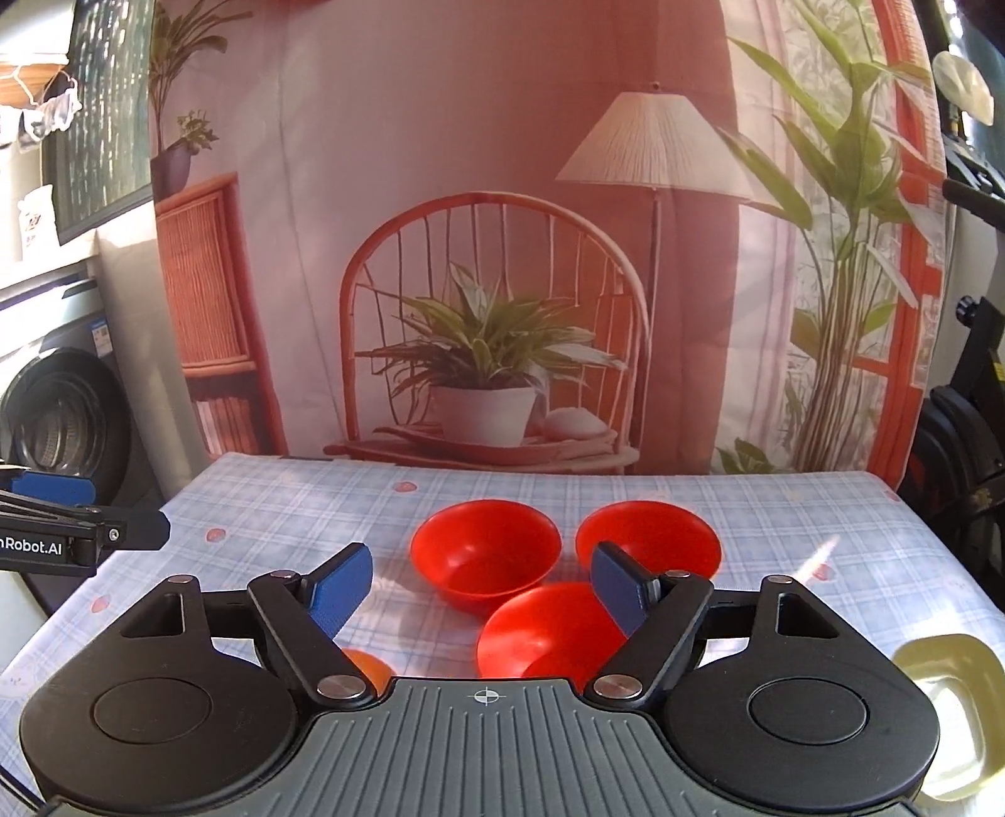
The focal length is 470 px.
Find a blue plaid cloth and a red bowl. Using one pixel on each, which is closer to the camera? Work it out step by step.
Blue plaid cloth: at (249, 517), depth ≈ 48.8 cm
Red bowl: at (483, 551), depth ≈ 40.2 cm
Compare the depths: 40.2 < 48.8
Answer: red bowl
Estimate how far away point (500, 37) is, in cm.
40.3
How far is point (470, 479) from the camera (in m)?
0.545
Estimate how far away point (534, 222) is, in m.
0.511
